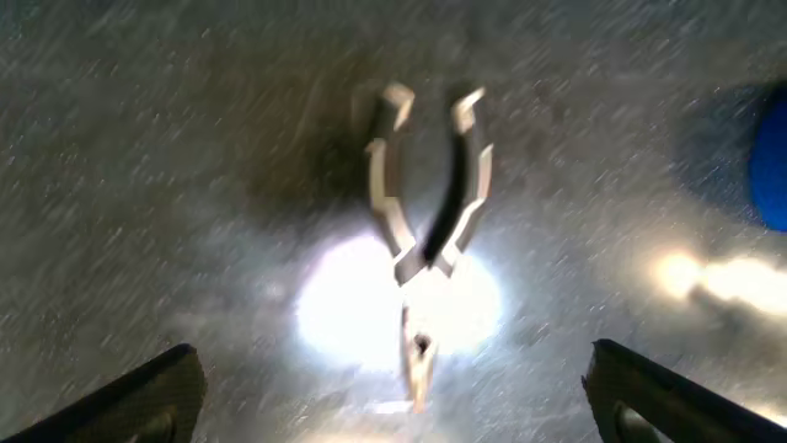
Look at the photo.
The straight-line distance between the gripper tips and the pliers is 105 mm.
